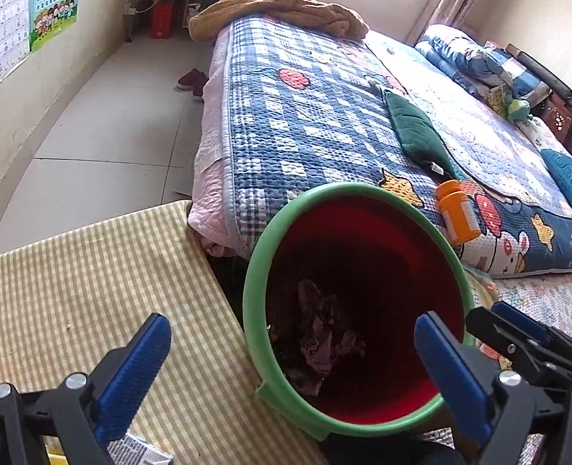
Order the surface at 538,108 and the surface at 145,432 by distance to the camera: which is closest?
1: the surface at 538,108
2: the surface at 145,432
2
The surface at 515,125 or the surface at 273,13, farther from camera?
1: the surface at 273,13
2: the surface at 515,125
2
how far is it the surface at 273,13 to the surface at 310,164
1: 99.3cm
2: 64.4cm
1
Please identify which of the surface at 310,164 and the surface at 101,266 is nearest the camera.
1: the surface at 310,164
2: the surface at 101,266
2
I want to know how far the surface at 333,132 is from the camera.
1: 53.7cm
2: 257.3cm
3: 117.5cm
1
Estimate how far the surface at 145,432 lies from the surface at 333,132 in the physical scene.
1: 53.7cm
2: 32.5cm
1
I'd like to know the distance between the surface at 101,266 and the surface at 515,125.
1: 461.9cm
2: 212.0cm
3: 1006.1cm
2
